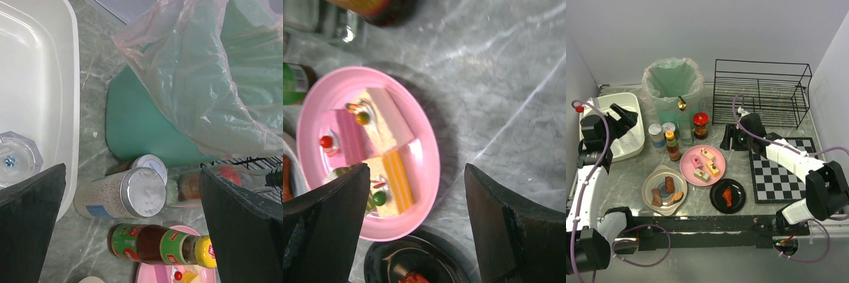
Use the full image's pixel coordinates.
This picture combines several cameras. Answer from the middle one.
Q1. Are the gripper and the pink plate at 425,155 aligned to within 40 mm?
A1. no

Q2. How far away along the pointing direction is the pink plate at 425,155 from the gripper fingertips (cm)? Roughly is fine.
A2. Still 7 cm.

